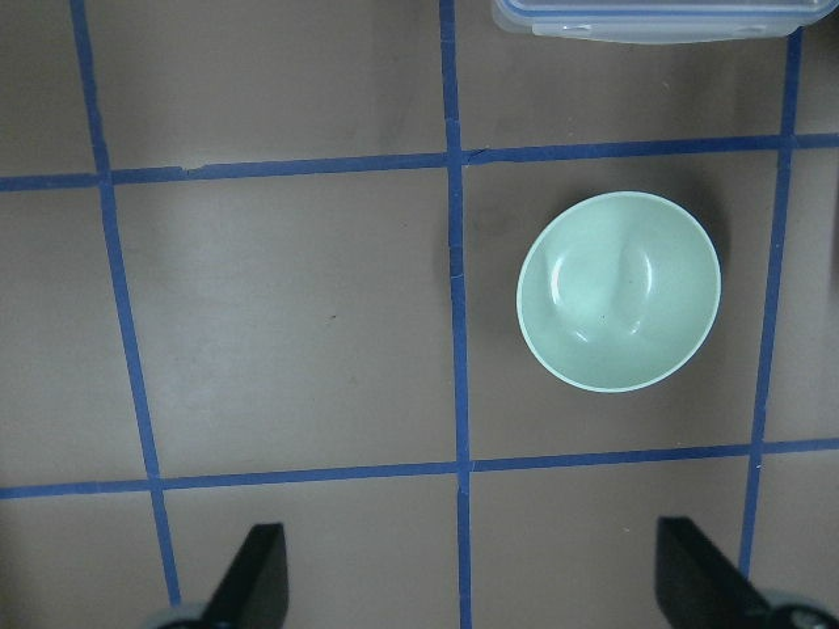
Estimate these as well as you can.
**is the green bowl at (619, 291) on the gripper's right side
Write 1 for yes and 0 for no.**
1

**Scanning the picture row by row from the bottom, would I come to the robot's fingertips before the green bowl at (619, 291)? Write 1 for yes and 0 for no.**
1.

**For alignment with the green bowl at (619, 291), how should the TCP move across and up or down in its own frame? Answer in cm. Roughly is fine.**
13 cm right / 4 cm up.

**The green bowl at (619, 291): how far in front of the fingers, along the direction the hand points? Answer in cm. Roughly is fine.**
Approx. 30 cm.

